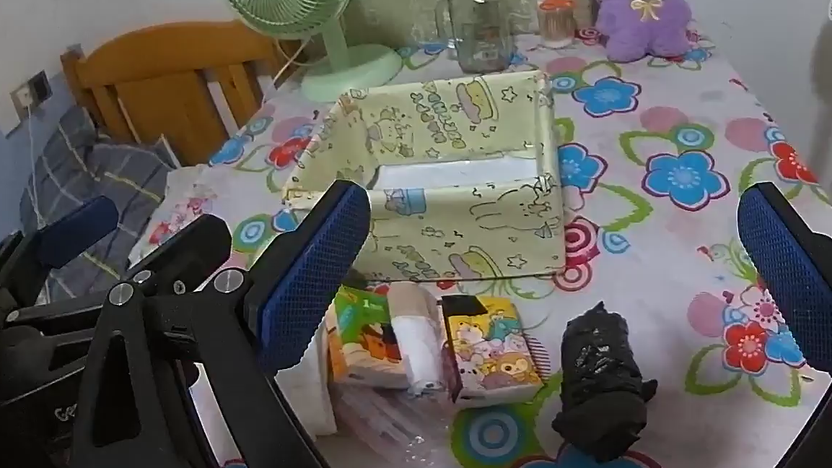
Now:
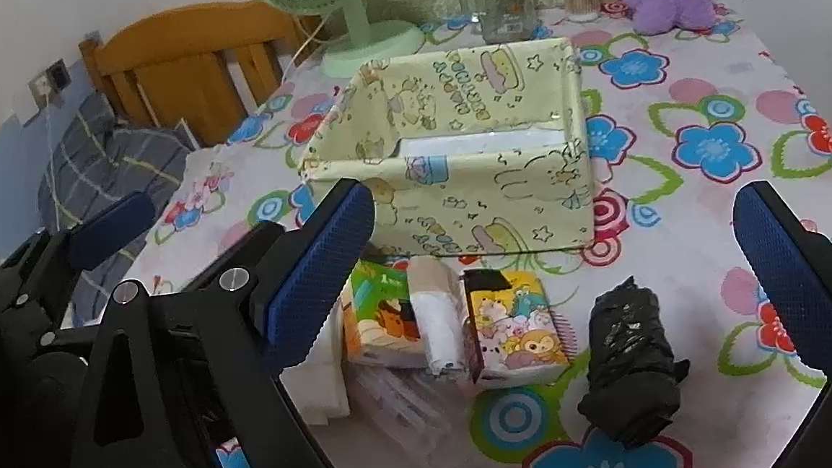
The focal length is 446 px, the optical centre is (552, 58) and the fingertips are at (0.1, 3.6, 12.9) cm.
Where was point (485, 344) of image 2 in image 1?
[463, 366]
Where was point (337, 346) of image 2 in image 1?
[323, 367]
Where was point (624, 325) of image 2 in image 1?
[594, 348]
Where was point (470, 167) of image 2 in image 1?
[447, 200]
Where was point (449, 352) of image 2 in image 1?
[429, 373]
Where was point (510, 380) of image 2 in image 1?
[487, 399]
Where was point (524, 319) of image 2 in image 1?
[499, 342]
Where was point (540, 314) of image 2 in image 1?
[514, 337]
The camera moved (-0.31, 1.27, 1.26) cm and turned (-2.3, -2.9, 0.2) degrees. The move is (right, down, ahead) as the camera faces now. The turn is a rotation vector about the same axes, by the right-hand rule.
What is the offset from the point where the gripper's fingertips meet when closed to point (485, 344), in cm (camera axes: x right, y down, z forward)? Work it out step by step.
In image 1: (463, 366)
Lens distortion: too large to triangulate
Depth by eye ≈ 19.7 cm
Right of the camera ≈ -3.5 cm
Down from the camera ≈ 14.9 cm
From the fingertips = (right, down, depth) - fingertips = (-3.5, 14.9, 19.7) - (0.1, 3.6, 12.9) = (-3.6, 11.3, 6.8) cm
Between the fingers? no
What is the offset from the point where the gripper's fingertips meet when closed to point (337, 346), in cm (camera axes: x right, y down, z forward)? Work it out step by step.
In image 1: (323, 367)
Lens distortion: too large to triangulate
Depth by eye ≈ 20.3 cm
Right of the camera ≈ -12.9 cm
Down from the camera ≈ 17.2 cm
From the fingertips = (right, down, depth) - fingertips = (-12.9, 17.2, 20.3) - (0.1, 3.6, 12.9) = (-13.0, 13.6, 7.4) cm
Between the fingers? no
